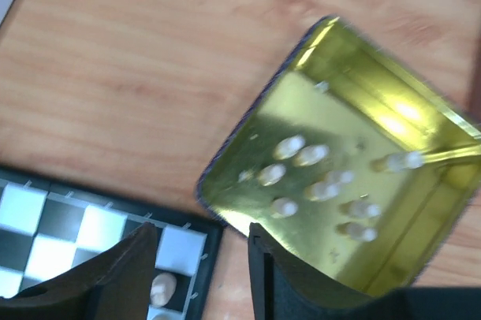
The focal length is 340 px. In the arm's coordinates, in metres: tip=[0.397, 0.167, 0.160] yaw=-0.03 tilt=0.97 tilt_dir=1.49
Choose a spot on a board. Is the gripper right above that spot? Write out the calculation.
Board: at (22, 224)
Where the gripper would land: (197, 226)
Error right in the picture ≈ -0.135 m
Error up in the picture ≈ 0.002 m
Picture right, in the arm's axes = (cos(yaw), sin(yaw)) = (cos(-0.03), sin(-0.03)) = (1.000, -0.030)
Picture up, in the arm's axes = (-sin(yaw), cos(yaw)) = (0.030, 1.000)
Move = error right × picture right + error up × picture up = -0.135 × (1.000, -0.030) + 0.002 × (0.030, 1.000) = (-0.135, 0.006) m
Target = tip + move = (0.397, 0.167) + (-0.135, 0.006) = (0.262, 0.173) m
Length of the move = √((-0.135)² + 0.006²) = 0.135 m
Lined up (within 0.02 m)? 0.135 ≥ 0.02, so no
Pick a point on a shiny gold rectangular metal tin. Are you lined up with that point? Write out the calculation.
Shiny gold rectangular metal tin: at (379, 114)
Where the gripper would land: (197, 226)
Error right in the picture ≈ 0.159 m
Error up in the picture ≈ 0.098 m
Picture right, in the arm's axes = (cos(yaw), sin(yaw)) = (cos(-0.03), sin(-0.03)) = (1.000, -0.030)
Picture up, in the arm's axes = (-sin(yaw), cos(yaw)) = (0.030, 1.000)
Move = error right × picture right + error up × picture up = 0.159 × (1.000, -0.030) + 0.098 × (0.030, 1.000) = (0.162, 0.093) m
Target = tip + move = (0.397, 0.167) + (0.162, 0.093) = (0.559, 0.260) m
Length of the move = √(0.162² + 0.093²) = 0.187 m
Lined up (within 0.02 m)? 0.187 ≥ 0.02, so no
